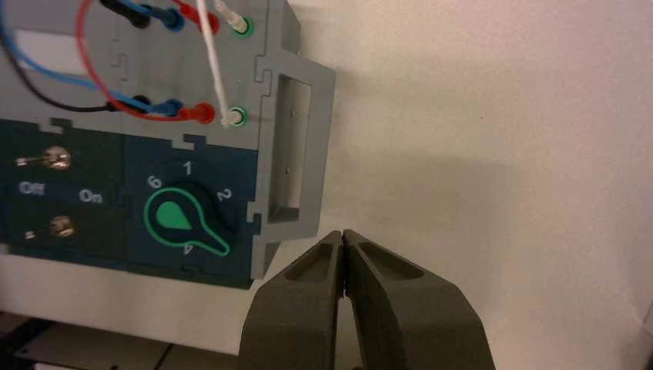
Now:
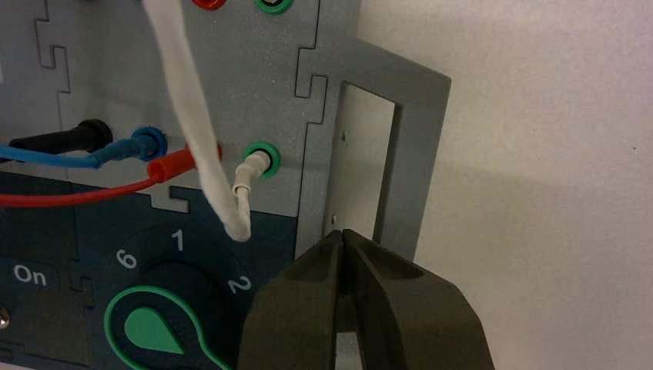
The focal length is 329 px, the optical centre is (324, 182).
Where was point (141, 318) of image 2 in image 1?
[167, 208]
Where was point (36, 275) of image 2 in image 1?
[95, 196]
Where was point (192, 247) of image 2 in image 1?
[196, 172]
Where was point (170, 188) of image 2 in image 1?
[184, 135]
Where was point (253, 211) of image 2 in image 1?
[232, 147]
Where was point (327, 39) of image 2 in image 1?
[271, 51]
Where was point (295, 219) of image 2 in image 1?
[256, 152]
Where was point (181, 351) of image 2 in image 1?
[190, 228]
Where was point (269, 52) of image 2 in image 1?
[241, 57]
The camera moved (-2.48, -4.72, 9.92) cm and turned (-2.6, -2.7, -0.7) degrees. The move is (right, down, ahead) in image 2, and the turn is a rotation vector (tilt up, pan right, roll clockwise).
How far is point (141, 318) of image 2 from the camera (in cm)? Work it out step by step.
Match in image 1: (167, 208)
Lens distortion: small
Corrected for the turn = (167, 208) rotated by (2.6, 2.7, 0.7) degrees = (186, 191)
Parallax in y = 191 − 318 = -127 px
Pixels from centre = 191 − 182 = 9 px
Depth = (focal length × move down − pixels from centre × move ahead) ÷ parallax = (329 × (-4.72) − 9 × 9.92) ÷ (-127) = (-1552.88 − 89.28) ÷ (-127) = -1642.16 ÷ (-127) = 12.9 cm
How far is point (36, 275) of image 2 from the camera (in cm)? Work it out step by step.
Match in image 1: (95, 196)
Lens distortion: small
Corrected for the turn = (95, 196) rotated by (2.6, 2.7, 0.7) degrees = (117, 178)
Parallax in y = 178 − 275 = -97 px
Pixels from centre = 178 − 182 = -4 px
Depth = (focal length × move down − pixels from centre × move ahead) ÷ parallax = (329 × (-4.72) − (-4) × 9.92) ÷ (-97) = (-1552.88 − (-39.68)) ÷ (-97) = -1513.2 ÷ (-97) = 15.6 cm
